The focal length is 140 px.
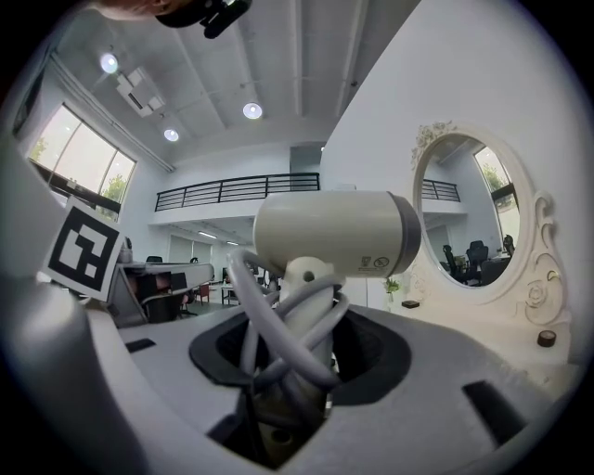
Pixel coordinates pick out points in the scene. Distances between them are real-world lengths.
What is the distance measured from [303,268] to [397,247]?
6.9 centimetres

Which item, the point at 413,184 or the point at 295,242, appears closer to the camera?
the point at 295,242

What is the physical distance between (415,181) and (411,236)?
2.321 ft

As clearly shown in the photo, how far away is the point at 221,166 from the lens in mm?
4187

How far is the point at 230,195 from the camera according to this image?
3.931 meters

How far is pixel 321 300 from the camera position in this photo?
81mm

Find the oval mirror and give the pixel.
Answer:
[468, 219]

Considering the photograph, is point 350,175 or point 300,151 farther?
point 300,151

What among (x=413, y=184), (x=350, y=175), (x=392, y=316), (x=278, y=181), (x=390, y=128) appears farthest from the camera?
(x=278, y=181)

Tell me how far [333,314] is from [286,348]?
36mm

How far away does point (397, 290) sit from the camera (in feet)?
2.183

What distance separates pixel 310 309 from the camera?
78mm

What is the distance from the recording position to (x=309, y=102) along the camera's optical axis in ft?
11.765

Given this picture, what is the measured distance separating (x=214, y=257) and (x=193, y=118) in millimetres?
6060

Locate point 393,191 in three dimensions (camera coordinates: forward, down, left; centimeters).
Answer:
(74.9, -24.9, -58.8)

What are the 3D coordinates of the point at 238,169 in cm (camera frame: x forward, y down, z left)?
(416.2, -205.7, 195.9)

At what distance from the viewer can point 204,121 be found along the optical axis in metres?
3.669

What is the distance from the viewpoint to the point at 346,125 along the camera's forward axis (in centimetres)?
141.5
